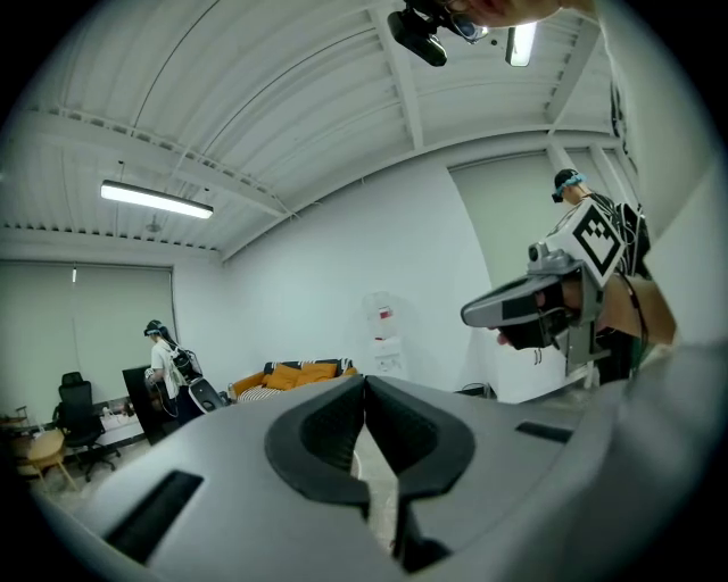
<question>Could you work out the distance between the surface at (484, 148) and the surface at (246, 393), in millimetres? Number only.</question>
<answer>4617</answer>
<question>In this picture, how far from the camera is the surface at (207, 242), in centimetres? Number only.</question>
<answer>250.3</answer>
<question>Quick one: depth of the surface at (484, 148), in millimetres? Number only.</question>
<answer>1490</answer>
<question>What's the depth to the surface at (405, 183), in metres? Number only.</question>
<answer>1.822</answer>
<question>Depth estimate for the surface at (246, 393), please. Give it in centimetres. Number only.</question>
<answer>201.0</answer>
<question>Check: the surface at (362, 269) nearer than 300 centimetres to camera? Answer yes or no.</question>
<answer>yes</answer>
